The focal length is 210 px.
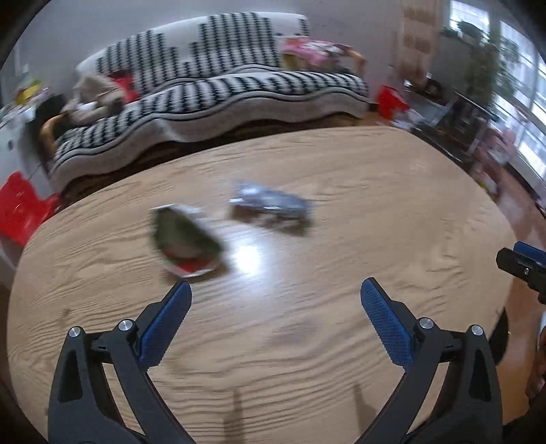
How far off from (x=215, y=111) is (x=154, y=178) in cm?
49.6

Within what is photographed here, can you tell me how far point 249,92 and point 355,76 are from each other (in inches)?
24.72

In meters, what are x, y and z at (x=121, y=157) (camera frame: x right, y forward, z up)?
(-0.610, 0.651, 0.260)

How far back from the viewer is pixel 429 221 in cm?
26.5

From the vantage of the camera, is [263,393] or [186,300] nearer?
[186,300]

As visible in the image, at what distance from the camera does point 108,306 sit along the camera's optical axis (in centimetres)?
18.3

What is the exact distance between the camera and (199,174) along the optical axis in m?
0.347

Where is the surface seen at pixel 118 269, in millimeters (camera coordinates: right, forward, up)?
(-207, 219, -63)

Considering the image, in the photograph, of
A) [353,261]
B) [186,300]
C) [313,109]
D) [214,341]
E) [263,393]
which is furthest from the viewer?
[313,109]

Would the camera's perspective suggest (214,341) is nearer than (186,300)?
No

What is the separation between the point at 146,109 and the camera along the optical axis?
0.632m

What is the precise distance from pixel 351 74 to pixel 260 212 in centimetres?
111.9

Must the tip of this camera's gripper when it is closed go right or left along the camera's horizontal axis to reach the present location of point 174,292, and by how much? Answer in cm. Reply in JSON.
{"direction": "left", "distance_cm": 5.1}

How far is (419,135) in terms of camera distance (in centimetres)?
99.8

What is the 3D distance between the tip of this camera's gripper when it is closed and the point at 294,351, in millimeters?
93

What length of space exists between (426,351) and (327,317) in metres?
0.147

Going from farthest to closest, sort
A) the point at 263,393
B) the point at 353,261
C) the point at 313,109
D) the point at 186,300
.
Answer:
the point at 313,109 → the point at 353,261 → the point at 263,393 → the point at 186,300

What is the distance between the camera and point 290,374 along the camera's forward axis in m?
0.151

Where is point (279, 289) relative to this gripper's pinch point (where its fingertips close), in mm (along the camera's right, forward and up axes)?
(6, 79, -34)

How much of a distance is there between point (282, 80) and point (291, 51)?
446 mm

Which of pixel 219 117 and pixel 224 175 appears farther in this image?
pixel 219 117

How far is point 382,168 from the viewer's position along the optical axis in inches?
14.03

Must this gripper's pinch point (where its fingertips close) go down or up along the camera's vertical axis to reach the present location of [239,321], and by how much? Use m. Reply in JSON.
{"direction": "down", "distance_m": 0.062}

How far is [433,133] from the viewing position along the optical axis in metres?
1.001

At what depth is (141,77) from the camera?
81.6cm

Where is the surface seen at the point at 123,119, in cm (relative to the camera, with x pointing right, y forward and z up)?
(-60.4, 60.8, 41.6)

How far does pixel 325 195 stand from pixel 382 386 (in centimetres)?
25.9
